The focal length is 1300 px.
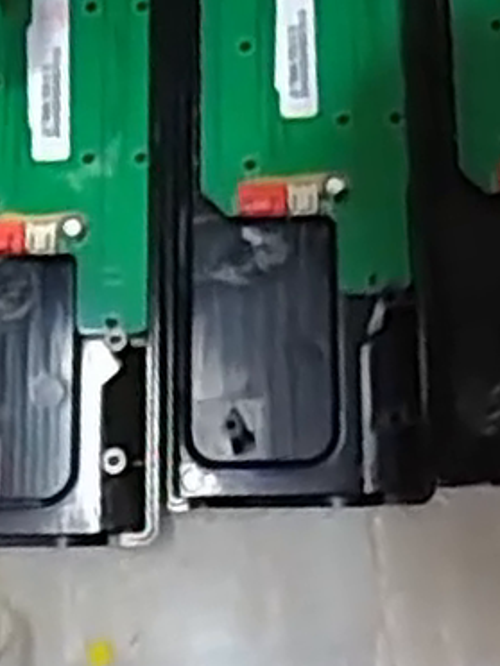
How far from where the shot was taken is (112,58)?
355 mm

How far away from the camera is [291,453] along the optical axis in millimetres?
342

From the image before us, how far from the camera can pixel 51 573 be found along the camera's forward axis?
13.47 inches

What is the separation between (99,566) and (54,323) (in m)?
0.065

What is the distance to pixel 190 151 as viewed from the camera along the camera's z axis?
35.2cm

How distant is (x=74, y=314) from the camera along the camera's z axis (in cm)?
34.7

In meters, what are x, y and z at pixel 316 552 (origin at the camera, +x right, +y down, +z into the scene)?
(0.017, 0.056, 0.340)

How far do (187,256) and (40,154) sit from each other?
49 mm

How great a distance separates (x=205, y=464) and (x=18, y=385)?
5.4 centimetres

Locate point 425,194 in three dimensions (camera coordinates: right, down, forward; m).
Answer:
(0.046, -0.037, 0.343)

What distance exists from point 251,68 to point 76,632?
0.156 meters

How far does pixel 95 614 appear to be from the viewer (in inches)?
13.40

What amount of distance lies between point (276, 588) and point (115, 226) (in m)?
0.103

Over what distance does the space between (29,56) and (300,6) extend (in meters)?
0.075

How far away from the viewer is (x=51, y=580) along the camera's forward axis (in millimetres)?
342

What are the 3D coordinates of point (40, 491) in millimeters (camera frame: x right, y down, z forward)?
(-55, 41, 342)

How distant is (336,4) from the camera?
356 mm

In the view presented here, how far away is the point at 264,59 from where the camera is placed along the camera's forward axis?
0.352m
